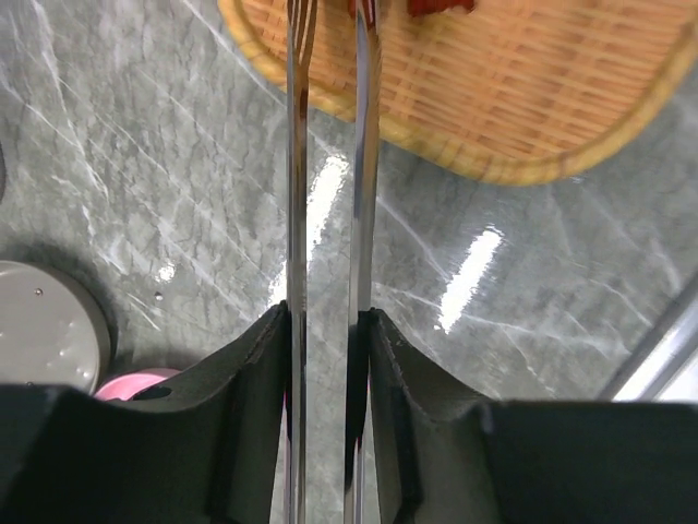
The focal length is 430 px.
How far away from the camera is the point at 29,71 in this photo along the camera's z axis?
0.233 m

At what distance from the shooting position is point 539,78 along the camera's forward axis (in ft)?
0.589

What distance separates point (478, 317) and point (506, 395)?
0.052m

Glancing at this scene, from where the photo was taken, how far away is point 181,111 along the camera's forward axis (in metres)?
0.225

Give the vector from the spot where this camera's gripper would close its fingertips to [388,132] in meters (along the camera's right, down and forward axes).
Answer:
(0.024, -0.075, 0.037)

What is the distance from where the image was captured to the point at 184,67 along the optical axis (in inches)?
8.55

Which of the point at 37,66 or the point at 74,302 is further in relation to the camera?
the point at 74,302

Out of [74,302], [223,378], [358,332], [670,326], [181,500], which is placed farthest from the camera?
[74,302]

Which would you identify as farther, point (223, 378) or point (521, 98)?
point (521, 98)

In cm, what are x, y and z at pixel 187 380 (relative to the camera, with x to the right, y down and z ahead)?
(-3.1, 2.2, 8.3)

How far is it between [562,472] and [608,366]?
0.776 feet

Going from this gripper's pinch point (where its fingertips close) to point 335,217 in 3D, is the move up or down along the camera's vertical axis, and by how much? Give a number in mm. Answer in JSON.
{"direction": "up", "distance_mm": 43}

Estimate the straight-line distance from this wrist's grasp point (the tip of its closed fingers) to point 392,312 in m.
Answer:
0.096

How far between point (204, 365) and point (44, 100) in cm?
23.1

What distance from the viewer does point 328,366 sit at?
25.8 centimetres

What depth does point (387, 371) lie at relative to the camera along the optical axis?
0.304ft

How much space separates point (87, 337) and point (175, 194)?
122 mm

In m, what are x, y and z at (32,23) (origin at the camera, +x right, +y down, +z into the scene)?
(-0.167, -0.128, 0.224)

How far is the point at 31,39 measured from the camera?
0.227 metres

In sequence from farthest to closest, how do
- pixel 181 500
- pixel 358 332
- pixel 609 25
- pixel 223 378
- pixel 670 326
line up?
pixel 670 326
pixel 609 25
pixel 358 332
pixel 223 378
pixel 181 500

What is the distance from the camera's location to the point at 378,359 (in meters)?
0.108

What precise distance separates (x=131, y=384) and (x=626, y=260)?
0.290m

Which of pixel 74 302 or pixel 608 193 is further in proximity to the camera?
pixel 74 302

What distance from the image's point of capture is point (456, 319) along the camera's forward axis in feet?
0.769

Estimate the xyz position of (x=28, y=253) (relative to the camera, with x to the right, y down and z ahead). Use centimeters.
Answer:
(-20.5, -0.7, 27.2)

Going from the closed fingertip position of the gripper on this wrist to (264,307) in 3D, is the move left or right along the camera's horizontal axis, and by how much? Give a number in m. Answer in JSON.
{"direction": "left", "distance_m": 0.043}

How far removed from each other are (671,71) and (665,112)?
0.030 m
